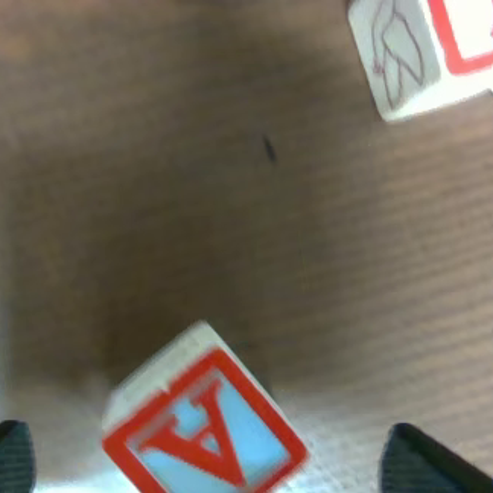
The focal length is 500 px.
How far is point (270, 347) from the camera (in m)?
0.125
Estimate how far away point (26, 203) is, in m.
0.118
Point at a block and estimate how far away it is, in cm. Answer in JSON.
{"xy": [204, 446], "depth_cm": 9.2}
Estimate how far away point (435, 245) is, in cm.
12.7
